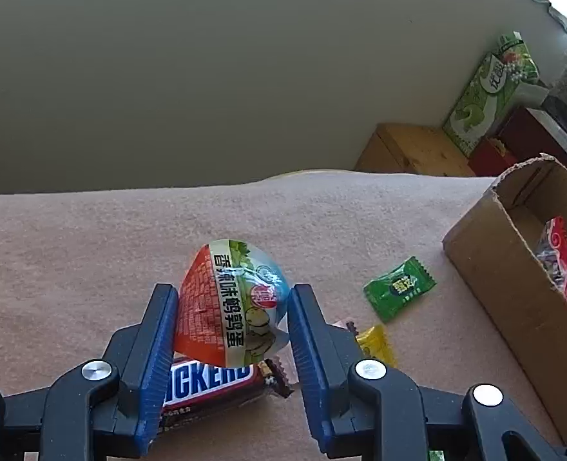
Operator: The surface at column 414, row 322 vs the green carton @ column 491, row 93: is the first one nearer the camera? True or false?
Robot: true
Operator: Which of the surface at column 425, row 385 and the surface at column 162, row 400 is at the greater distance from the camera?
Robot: surface at column 425, row 385
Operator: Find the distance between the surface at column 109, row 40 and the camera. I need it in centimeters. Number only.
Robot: 47.7
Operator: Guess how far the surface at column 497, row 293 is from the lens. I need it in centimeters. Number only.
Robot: 23.2
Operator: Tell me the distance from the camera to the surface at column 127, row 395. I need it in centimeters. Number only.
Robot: 7.2
